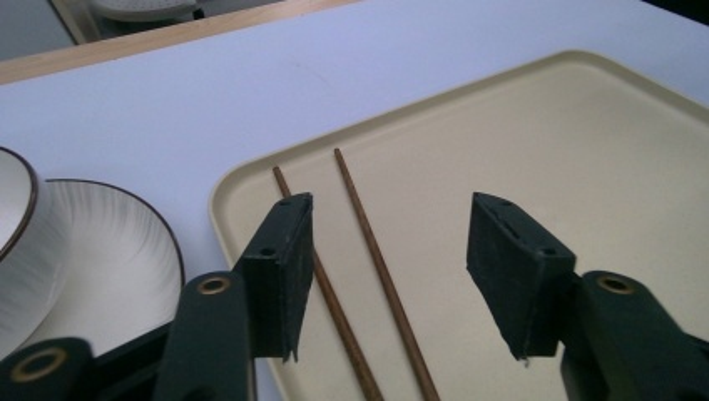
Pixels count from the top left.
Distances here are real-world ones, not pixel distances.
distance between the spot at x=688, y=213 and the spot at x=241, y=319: 29.3 cm
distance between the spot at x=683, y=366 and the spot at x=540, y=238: 3.1 cm
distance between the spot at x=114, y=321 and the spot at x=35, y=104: 23.1 cm
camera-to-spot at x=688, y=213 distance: 23.3 cm
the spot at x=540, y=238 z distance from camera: 7.6 cm
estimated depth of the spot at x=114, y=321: 17.8 cm
